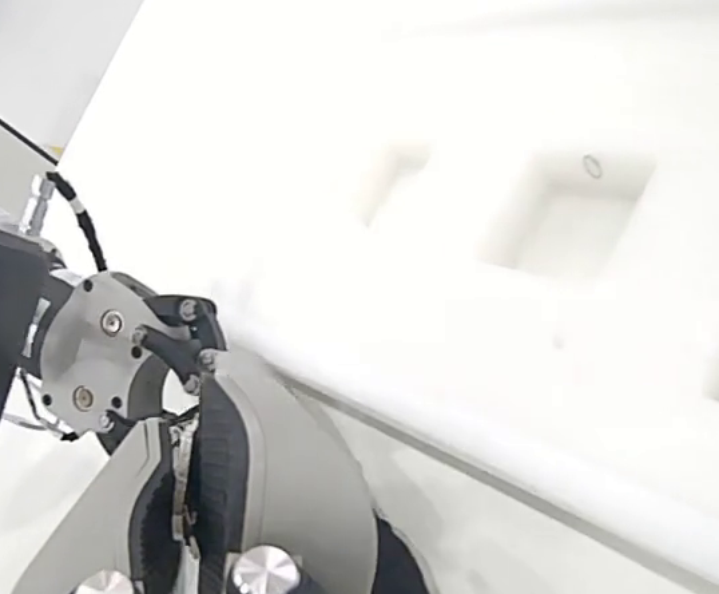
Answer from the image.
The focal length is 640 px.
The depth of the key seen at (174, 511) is 11.1 cm.
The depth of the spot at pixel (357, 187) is 35.3 cm.
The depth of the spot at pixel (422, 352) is 28.2 cm.
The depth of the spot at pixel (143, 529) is 9.3 cm.
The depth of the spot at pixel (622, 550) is 24.1 cm.
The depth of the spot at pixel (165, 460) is 10.8 cm.
